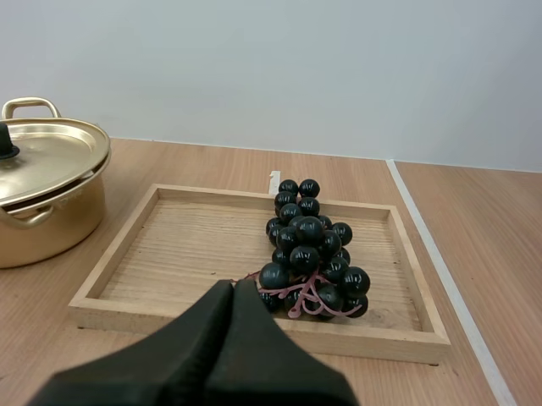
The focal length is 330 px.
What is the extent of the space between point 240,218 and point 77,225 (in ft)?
0.485

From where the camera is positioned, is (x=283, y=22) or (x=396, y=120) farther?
(x=396, y=120)

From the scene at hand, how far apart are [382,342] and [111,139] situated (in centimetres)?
45.2

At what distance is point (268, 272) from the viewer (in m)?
0.228

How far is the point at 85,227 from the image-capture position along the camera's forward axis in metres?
0.302

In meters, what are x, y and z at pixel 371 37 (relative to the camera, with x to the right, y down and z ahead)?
(0.116, -0.200, 0.390)

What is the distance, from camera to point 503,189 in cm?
43.6

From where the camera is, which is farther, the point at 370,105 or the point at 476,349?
the point at 370,105

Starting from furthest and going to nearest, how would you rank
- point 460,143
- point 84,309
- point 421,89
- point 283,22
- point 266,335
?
point 460,143 → point 421,89 → point 283,22 → point 84,309 → point 266,335

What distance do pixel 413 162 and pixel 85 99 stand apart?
1.569 feet

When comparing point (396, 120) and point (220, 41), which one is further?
point (396, 120)

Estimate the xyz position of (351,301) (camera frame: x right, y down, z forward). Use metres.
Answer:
(0.052, 0.064, 0.220)

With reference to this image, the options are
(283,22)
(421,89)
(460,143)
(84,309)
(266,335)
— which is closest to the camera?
(266,335)

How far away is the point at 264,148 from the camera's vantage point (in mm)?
487

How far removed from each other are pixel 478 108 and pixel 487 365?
13.25 inches

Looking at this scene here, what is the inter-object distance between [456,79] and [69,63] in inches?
19.71

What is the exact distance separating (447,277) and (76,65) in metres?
0.506

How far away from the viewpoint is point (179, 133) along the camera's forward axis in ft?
1.577

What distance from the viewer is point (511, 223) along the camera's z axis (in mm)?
375

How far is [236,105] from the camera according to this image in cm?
45.1

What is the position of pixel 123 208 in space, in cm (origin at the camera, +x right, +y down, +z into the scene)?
(-16.2, 0.3, 35.4)

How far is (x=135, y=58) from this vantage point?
0.421 m

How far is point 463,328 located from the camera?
257mm
